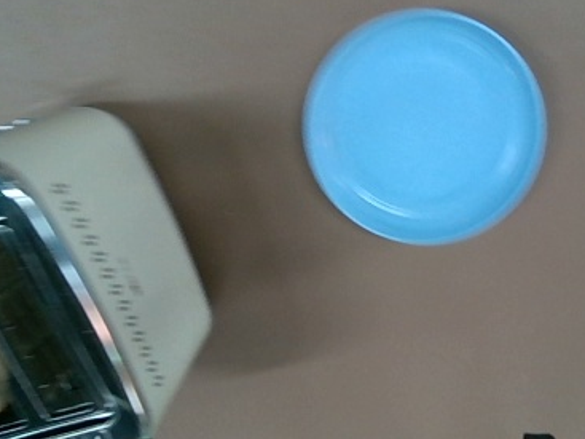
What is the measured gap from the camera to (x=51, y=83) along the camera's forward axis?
57.1 cm

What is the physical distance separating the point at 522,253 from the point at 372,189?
0.155 meters

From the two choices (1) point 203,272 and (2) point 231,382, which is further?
(2) point 231,382

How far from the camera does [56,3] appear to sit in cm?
54.5

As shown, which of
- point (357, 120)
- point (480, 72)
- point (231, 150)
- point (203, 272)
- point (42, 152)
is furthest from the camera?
point (203, 272)

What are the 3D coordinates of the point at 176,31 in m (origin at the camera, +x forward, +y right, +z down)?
(0.537, -0.096, -0.159)

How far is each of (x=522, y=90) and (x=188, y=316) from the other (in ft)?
1.132

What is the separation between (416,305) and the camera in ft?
1.942

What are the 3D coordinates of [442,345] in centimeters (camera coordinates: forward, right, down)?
(60.2, 14.9, 12.6)

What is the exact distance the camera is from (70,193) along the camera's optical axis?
0.446 m

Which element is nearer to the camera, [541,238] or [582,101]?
[582,101]

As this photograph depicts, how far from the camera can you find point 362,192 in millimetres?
549

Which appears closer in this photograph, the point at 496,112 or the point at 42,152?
the point at 42,152

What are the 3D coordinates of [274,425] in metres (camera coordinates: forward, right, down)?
(0.666, -0.017, 0.219)

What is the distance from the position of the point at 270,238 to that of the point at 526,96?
26.5cm

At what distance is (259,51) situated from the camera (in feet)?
1.745

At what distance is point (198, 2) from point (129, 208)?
17.9 cm

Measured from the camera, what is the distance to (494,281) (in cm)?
57.0

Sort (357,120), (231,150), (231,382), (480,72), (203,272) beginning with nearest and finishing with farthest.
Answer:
(480,72) < (357,120) < (231,150) < (203,272) < (231,382)

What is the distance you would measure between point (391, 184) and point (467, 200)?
7.0 cm

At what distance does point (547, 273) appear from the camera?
55.9cm

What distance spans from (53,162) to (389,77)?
264mm

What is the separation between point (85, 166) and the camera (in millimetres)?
476
